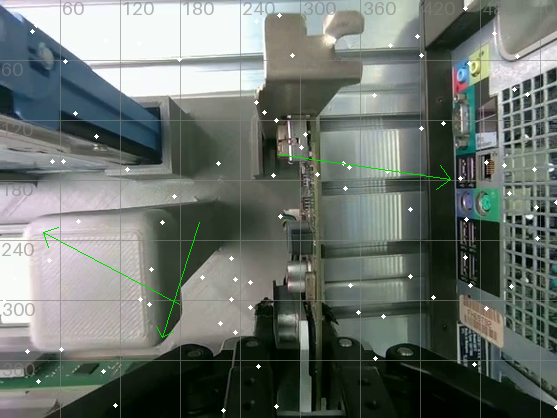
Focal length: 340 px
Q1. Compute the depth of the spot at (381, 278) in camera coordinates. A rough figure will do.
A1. 22 centimeters

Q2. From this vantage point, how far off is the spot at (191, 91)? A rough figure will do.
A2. 21 centimeters

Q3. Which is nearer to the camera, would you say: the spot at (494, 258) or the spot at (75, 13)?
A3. the spot at (494, 258)

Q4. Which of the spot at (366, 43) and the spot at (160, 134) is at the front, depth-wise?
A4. the spot at (160, 134)

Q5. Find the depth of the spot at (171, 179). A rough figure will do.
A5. 20 centimeters

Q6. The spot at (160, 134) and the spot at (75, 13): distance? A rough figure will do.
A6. 11 centimeters

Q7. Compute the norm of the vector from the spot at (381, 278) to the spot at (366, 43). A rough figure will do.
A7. 14 centimeters

